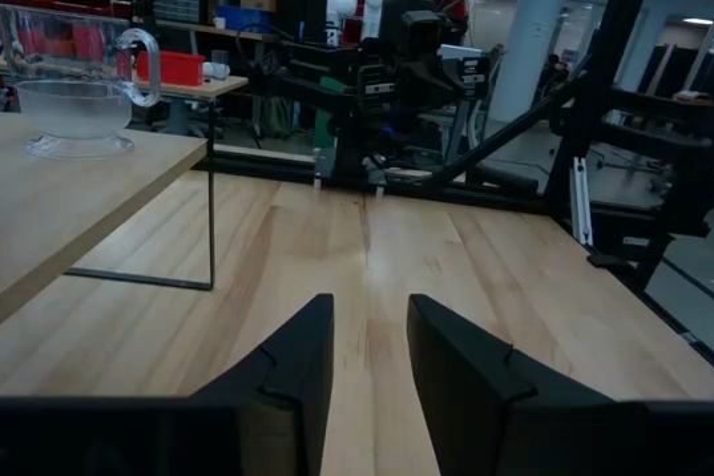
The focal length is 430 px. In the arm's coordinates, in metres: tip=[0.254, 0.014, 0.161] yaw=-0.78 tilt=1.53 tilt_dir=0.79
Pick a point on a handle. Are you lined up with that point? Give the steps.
Handle: at (133, 35)
Where the gripper would land, going straight down: below the picture
Gap right in the picture ≈ -0.149 m
Gap up in the picture ≈ 0.202 m
Picture right, in the arm's axes = (cos(yaw), sin(yaw)) = (cos(-0.78), sin(-0.78)) = (0.711, -0.703)
Picture up, in the arm's axes = (-sin(yaw), cos(yaw)) = (0.703, 0.711)
Move = gap right * picture right + gap up * picture up = -0.149 * (0.711, -0.703) + 0.202 * (0.703, 0.711) = (0.036, 0.248) m
Target = tip + move = (0.254, 0.014) + (0.036, 0.248) = (0.290, 0.262) m
Distance to move = sqrt(0.036^2 + 0.248^2) = 0.251 m
Lined up (within 0.02 m)? 0.251 >= 0.02, so no
